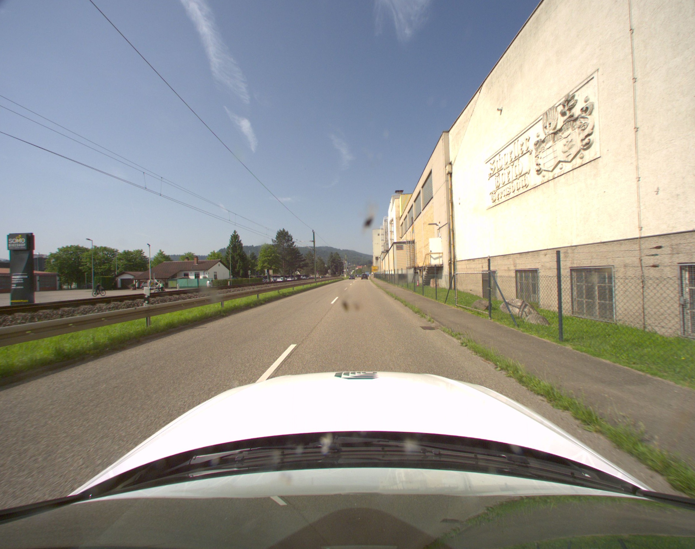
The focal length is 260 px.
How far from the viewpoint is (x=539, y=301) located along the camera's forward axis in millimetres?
10196

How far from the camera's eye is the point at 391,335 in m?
6.53

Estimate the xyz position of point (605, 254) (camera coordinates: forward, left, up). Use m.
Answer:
(7.53, -7.34, 0.53)

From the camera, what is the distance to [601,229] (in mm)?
7678

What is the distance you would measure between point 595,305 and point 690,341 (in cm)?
262

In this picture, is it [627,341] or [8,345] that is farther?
[627,341]

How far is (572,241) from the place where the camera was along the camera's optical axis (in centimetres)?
865

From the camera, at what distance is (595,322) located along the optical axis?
7604 mm

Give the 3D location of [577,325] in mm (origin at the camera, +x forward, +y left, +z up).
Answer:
(6876, -5966, -1381)

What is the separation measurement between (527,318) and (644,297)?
2.63 meters

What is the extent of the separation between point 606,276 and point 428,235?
55.3ft

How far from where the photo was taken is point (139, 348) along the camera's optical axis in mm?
5784

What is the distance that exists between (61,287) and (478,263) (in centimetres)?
9433

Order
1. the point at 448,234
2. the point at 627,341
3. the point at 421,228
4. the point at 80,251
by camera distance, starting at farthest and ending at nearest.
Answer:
the point at 80,251 → the point at 421,228 → the point at 448,234 → the point at 627,341

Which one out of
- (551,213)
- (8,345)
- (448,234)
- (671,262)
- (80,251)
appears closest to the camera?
(8,345)

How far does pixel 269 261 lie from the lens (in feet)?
251

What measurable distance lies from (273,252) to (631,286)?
262 feet

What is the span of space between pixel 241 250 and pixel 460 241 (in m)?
62.0

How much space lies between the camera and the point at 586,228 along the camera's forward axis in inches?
321

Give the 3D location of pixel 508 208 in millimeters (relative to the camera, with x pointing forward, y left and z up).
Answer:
(11940, -7163, 2901)

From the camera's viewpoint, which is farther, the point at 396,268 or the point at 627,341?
the point at 396,268

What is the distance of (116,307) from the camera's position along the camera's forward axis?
1085cm

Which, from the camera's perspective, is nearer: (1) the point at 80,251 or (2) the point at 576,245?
(2) the point at 576,245
